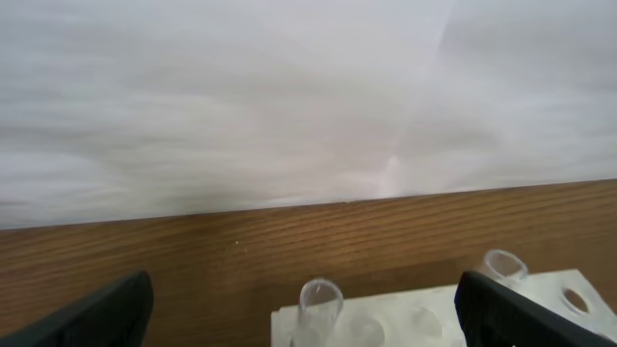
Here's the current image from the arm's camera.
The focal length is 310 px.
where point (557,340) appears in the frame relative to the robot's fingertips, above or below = below
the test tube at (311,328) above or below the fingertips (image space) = below
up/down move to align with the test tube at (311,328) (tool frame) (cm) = 6 down
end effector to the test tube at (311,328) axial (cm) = 3
